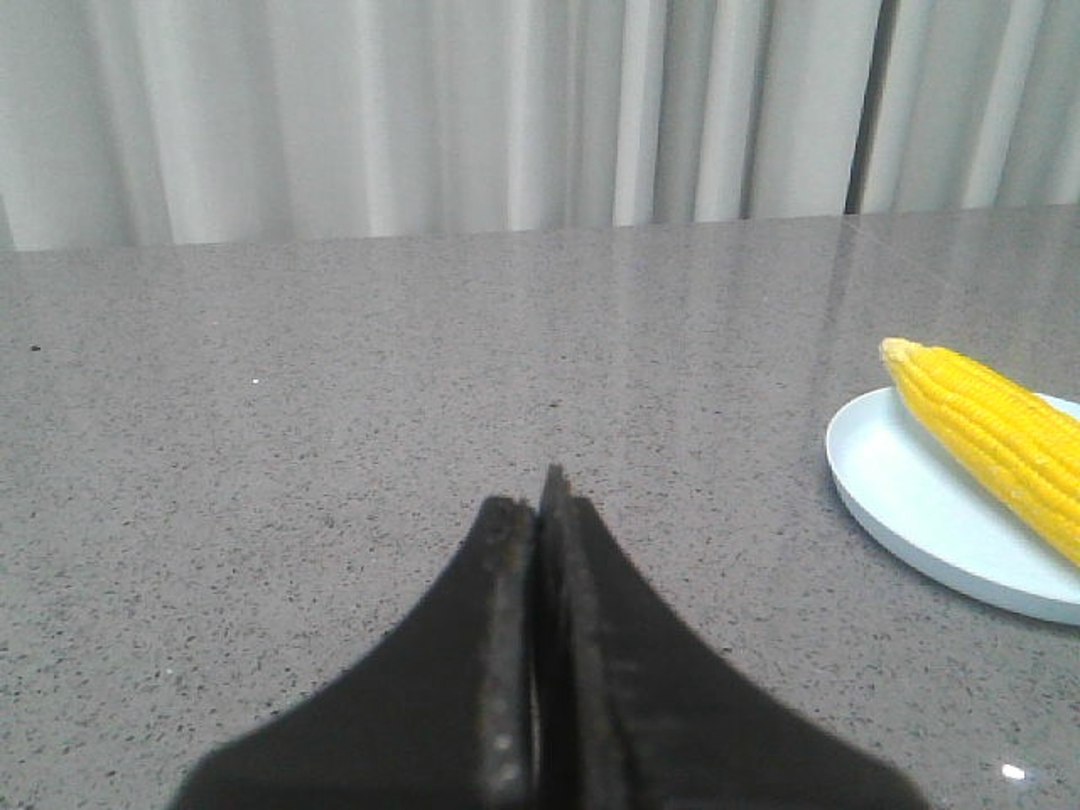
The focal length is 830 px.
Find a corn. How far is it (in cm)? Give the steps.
Pixel: (994, 441)
Edge pixels: (966, 471), (1036, 393)
Size in pixels = √((1036 − 966)² + (471 − 393)²) = 105 px
Physical size ≈ 5.1 cm
Distance from the camera = focal length × physical size ÷ size in pixels = 830 × 5.1 ÷ 105 = 40.3 cm
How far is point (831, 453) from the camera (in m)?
0.42
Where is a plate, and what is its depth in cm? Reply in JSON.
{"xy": [912, 505], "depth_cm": 40.8}
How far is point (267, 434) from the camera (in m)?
0.47
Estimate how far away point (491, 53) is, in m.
0.74
